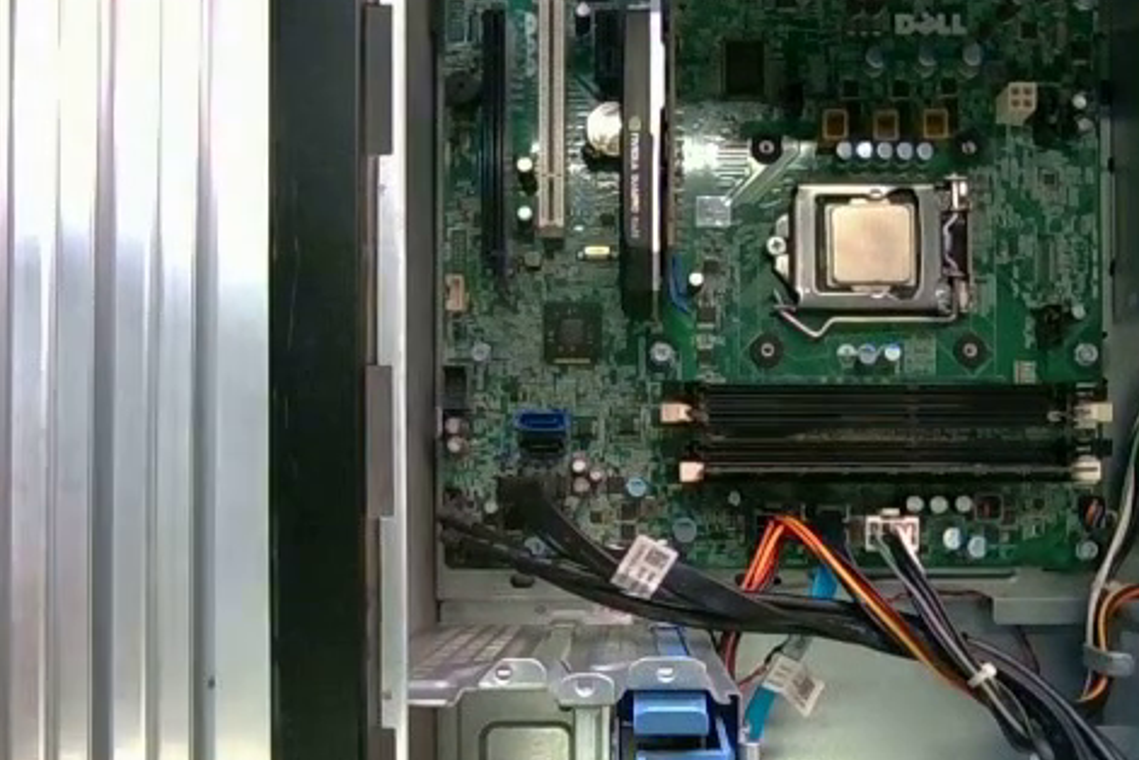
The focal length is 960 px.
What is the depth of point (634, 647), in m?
0.258
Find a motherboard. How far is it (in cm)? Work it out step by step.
Location: (770, 173)
Edge pixels: (443, 249), (1103, 249)
Size in pixels = 1103 - 443 = 660 px
Actual size: about 24.3 cm
Distance = focal length * actual size / size in pixels = 960 * 24.3 / 660 = 35.3 cm
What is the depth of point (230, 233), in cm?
37.0
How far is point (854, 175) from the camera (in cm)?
34.9
